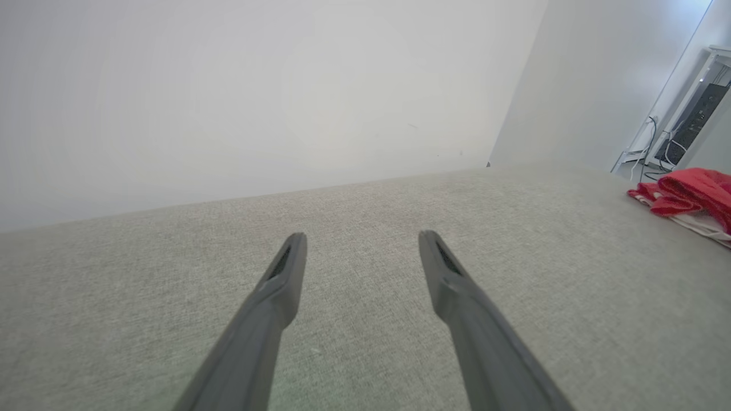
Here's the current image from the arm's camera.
Input: please estimate depth for point (500, 234)
No need to be exact.
Output: approx. 24 centimeters
Input: Find a white wall and give the pixel.
Output: (257, 85)
Input: Which has the larger distance to the camera, point (224, 75) or point (457, 141)?
Output: point (457, 141)
